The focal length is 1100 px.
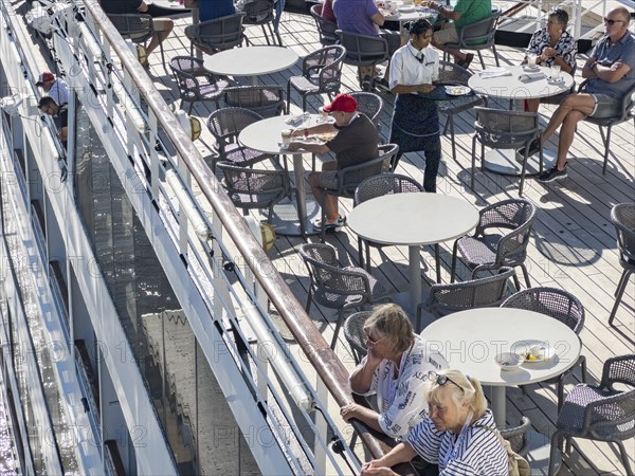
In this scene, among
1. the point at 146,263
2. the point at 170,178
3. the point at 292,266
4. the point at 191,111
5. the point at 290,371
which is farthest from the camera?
the point at 191,111

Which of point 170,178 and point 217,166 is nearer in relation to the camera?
point 170,178

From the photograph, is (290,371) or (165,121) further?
(165,121)

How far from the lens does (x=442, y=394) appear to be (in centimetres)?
364

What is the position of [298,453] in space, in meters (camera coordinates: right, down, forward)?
(-0.08, 0.88, 4.48)

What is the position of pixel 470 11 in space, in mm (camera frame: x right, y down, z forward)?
(1635, -2426, 11758)

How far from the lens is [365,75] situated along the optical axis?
38.8 ft

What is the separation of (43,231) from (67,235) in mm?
2667

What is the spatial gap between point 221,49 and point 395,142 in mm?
3951

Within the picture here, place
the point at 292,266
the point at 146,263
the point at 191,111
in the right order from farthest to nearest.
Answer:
1. the point at 191,111
2. the point at 292,266
3. the point at 146,263

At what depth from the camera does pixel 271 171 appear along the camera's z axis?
8328 millimetres

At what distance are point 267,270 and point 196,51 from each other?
31.6ft

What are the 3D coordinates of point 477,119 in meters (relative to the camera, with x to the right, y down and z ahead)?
(1.37, -1.02, 9.41)

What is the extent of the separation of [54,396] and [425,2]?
5871 millimetres

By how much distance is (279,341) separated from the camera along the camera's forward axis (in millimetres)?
3949

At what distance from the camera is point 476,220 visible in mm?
7258

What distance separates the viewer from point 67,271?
9664mm

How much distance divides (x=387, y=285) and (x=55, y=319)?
3.75 m

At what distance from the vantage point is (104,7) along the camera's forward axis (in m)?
12.3

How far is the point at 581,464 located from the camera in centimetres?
612

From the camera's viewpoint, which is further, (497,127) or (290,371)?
(497,127)

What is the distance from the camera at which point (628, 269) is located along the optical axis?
290 inches

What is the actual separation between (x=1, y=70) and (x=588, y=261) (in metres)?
7.89
